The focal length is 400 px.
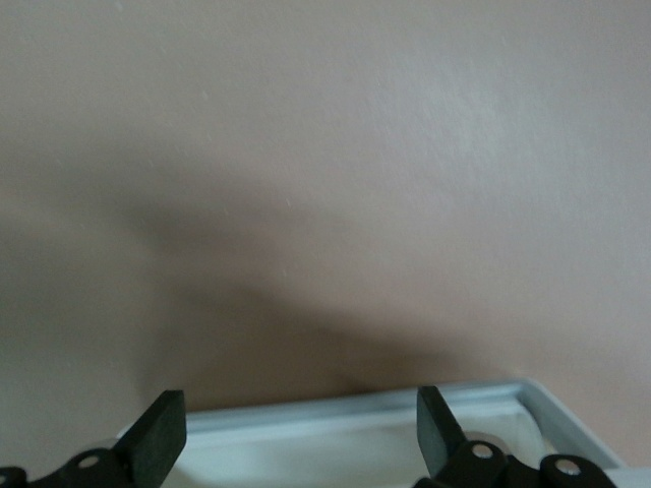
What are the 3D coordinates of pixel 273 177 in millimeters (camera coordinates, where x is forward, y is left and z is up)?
(245, 34, 44)

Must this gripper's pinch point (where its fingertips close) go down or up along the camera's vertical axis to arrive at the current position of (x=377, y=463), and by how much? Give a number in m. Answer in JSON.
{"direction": "down", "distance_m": 0.078}

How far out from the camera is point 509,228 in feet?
0.836

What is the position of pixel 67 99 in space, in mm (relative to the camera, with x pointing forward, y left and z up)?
(231, 155, 88)

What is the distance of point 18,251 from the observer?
9.93 inches

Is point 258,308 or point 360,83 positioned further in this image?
point 258,308

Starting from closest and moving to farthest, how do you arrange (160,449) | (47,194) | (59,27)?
(160,449) < (59,27) < (47,194)

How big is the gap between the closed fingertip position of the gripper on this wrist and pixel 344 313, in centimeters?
10.6

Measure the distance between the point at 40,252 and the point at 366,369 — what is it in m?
0.230

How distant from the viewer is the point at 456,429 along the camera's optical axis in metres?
0.117

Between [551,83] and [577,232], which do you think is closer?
[551,83]

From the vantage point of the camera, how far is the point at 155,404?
136mm

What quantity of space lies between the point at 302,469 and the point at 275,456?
0.020 meters

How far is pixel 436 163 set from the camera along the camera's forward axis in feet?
0.802

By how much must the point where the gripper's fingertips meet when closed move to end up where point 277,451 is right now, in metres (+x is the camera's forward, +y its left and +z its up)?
(0.090, 0.023, -0.070)

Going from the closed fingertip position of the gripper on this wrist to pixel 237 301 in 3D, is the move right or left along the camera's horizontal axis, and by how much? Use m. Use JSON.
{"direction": "left", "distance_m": 0.050}

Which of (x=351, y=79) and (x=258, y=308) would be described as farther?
(x=258, y=308)

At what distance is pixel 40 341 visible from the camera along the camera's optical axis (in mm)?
267

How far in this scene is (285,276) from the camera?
26.0 centimetres

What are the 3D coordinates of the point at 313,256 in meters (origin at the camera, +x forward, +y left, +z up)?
(0.257, 0.010, -0.005)

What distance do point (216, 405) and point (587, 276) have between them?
27.2cm

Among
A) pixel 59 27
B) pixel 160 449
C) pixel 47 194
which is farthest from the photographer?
pixel 47 194

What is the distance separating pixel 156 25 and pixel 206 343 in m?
0.198

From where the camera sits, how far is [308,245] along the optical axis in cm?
25.5

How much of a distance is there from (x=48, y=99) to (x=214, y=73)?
100 mm

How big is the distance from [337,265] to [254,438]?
0.124 metres

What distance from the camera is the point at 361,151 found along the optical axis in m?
0.242
